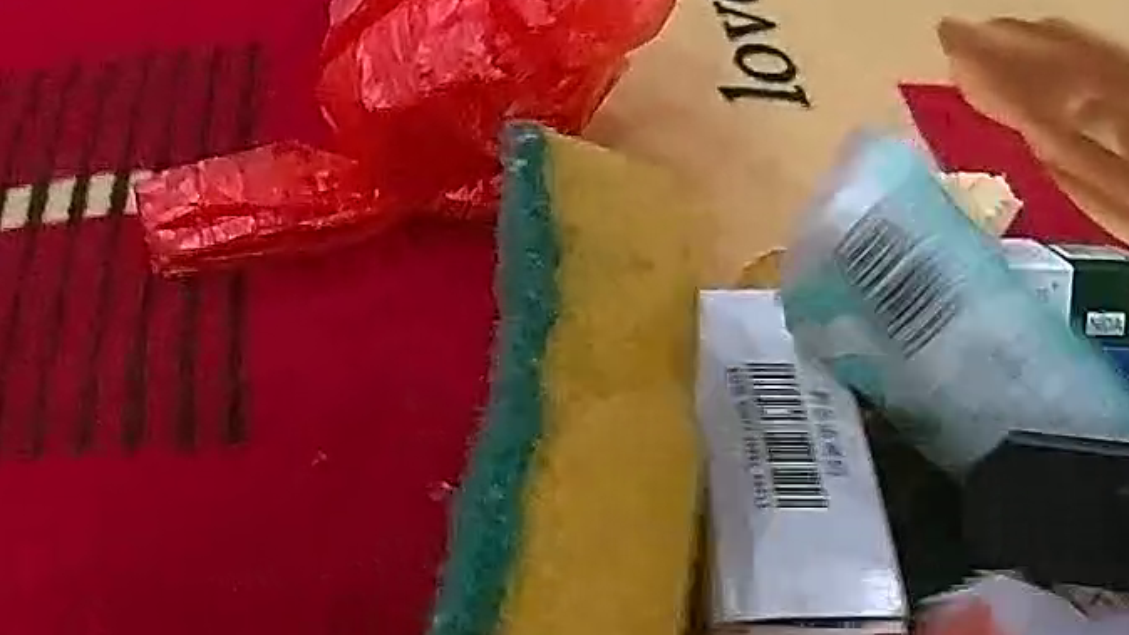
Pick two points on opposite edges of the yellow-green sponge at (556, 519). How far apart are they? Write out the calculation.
Actual size ≈ 2.8 cm
Edges: (457, 501), (694, 545)
Size in the image = √((694 − 457)² + (545 − 501)²) = 241 px
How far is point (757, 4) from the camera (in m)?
0.269
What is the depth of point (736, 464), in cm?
15.1
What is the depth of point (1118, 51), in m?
0.288
